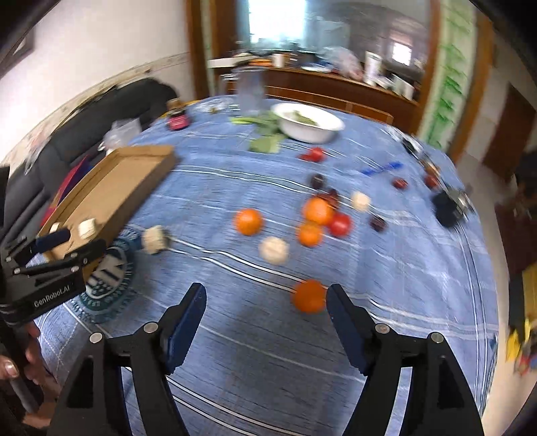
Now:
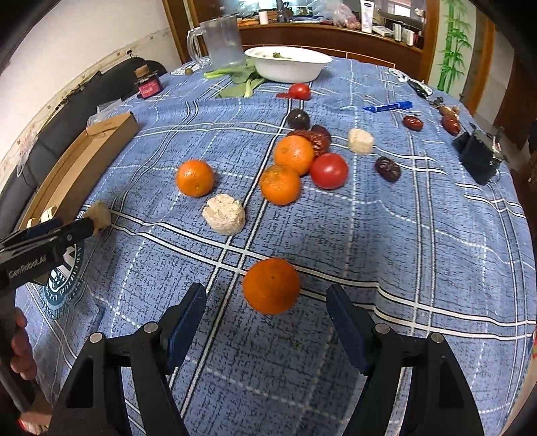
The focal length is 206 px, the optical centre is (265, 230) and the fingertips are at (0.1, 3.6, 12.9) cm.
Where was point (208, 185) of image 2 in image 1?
[257, 228]
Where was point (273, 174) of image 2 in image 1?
[304, 225]
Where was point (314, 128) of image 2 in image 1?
[329, 191]
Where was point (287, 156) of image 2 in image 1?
[312, 213]
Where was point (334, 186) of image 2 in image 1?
[341, 235]
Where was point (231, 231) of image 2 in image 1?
[280, 262]
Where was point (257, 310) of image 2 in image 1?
[304, 314]
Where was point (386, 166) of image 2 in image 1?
[376, 222]
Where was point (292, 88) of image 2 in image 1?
[311, 151]
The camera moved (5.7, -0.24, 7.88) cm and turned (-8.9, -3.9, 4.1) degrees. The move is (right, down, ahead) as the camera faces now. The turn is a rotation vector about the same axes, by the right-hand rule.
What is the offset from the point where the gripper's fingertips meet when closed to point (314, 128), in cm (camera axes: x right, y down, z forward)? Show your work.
Same point in image 1: (329, 191)
Lens distortion: too large to triangulate
Estimated depth ≈ 19.2 cm
Right of the camera ≈ 5.2 cm
Down from the camera ≈ -10.7 cm
From the fingertips = (right, down, depth) - fingertips = (5.2, -10.7, 19.2) - (0.1, 3.6, 12.9) = (5.1, -14.3, 6.3) cm
Is that point where the fingertips would close? no
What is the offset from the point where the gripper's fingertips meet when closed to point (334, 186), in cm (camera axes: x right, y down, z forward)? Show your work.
Same point in image 1: (341, 235)
Lens distortion: too large to triangulate
Estimated depth ≈ 15.8 cm
Right of the camera ≈ 5.6 cm
Down from the camera ≈ -3.6 cm
From the fingertips = (right, down, depth) - fingertips = (5.6, -3.6, 15.8) - (0.1, 3.6, 12.9) = (5.5, -7.2, 2.9) cm
Is that point where the fingertips would close? no
